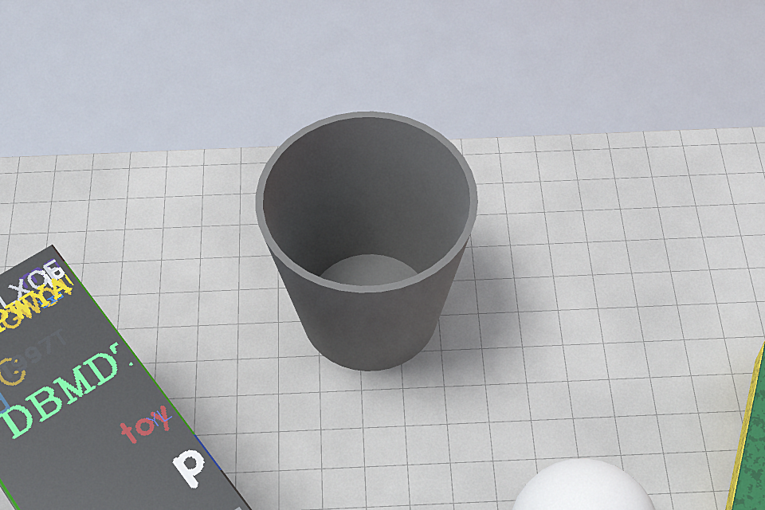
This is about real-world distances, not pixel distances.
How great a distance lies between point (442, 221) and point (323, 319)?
6.8cm

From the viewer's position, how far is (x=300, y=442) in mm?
550

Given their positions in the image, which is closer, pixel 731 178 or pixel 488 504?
pixel 488 504

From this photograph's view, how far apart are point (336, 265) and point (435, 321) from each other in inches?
2.42

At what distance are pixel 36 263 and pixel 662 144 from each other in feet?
1.01

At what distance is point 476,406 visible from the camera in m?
0.56

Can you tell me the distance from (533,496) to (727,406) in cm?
11.8

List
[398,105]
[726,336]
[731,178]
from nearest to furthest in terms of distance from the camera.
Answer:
[726,336], [731,178], [398,105]

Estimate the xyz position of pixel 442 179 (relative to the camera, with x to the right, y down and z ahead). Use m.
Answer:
(0.025, -0.031, 0.539)

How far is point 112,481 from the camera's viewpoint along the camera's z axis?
0.43 metres

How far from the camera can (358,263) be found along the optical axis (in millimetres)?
594

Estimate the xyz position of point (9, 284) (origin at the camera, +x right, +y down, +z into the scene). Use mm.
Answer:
(-134, 11, 474)

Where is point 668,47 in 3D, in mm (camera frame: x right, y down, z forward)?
(381, -276, 1753)

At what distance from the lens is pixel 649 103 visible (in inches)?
66.94

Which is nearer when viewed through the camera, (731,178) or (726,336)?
(726,336)

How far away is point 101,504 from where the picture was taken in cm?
42.8

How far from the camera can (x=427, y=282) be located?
19.60 inches

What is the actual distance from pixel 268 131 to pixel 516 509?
123.0cm

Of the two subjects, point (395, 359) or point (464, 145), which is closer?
point (395, 359)

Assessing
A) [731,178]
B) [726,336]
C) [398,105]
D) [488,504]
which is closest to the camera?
[488,504]

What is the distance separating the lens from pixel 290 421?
55.6 cm

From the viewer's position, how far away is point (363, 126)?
538 millimetres

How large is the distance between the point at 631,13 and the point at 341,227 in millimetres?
1297
